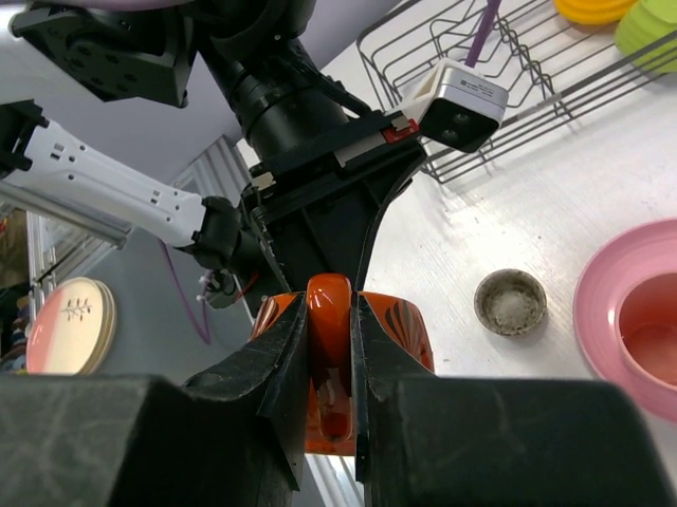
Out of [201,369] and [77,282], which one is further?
[77,282]

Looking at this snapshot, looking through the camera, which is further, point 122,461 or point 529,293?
point 529,293

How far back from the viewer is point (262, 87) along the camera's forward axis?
0.739ft

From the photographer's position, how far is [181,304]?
2.304 feet

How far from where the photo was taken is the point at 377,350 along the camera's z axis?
92 millimetres

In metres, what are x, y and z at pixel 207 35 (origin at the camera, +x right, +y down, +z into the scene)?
(-0.075, -0.118, 0.225)

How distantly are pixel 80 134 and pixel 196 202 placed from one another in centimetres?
33.6

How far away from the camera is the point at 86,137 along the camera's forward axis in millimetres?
704

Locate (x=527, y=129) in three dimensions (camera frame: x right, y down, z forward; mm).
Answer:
(235, -158, 535)

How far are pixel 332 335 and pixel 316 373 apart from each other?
0.045 feet

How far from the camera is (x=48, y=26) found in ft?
0.682

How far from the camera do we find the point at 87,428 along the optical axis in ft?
0.102

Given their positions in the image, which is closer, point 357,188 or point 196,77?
point 357,188

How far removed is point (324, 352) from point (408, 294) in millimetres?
414

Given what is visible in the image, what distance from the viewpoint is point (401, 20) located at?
709 mm

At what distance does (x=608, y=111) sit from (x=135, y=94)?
51.6 cm

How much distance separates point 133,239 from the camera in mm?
826
